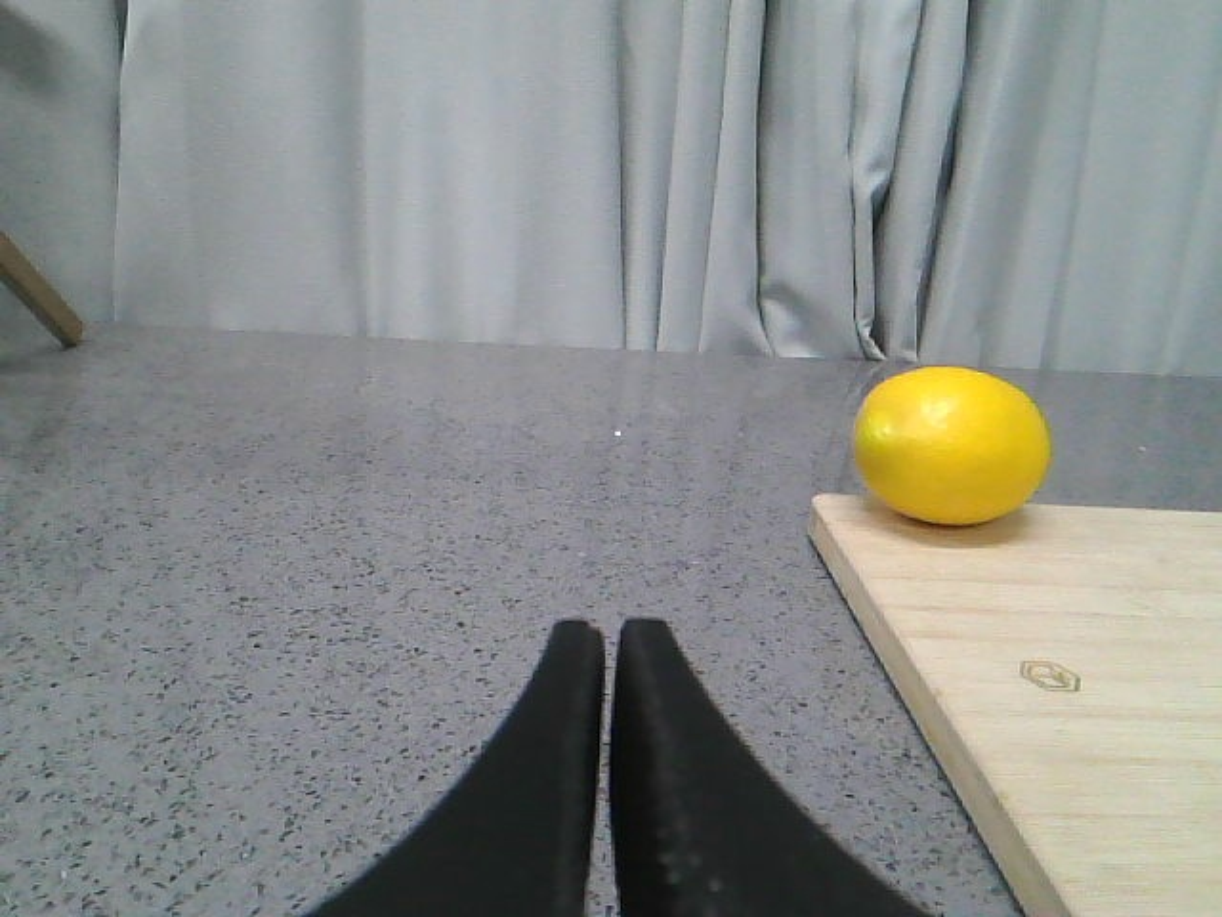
Wider than 4 centimeters? I mean the lemon.
(A) Yes
(B) No
(A)
Which of the wooden leg and the lemon is at the front, depth-wise?
(A) the lemon
(B) the wooden leg
(A)
